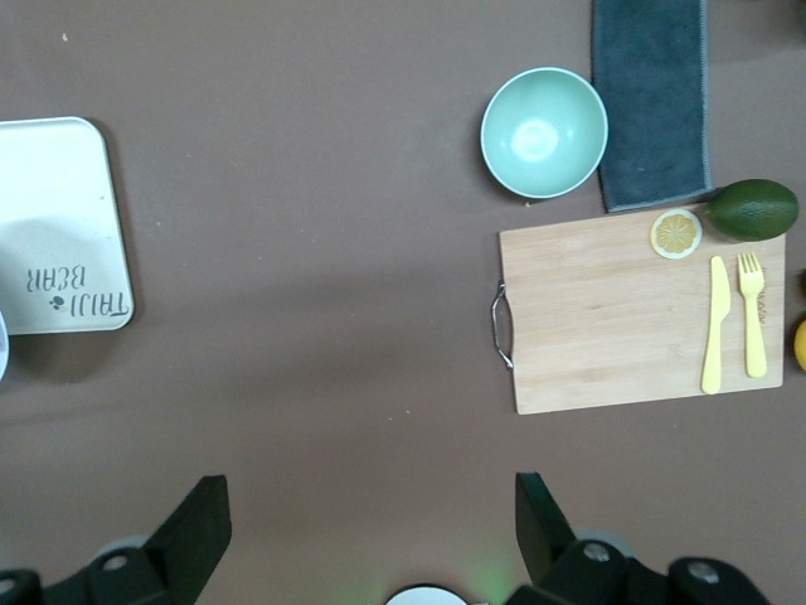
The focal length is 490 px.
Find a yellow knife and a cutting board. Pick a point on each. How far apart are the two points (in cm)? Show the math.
Yellow knife: at (720, 289), depth ≈ 57.8 cm
Cutting board: at (611, 315), depth ≈ 59.3 cm
Offset across the image ≈ 13.0 cm
Depth offset = 59.3 - 57.8 = 1.5 cm
Straight-line distance = sqrt(offset across the image^2 + depth offset^2) = sqrt(13.0^2 + 1.5^2) = 13.1 cm
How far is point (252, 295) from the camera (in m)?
0.622
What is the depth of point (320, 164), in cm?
58.3
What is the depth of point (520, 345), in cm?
60.8
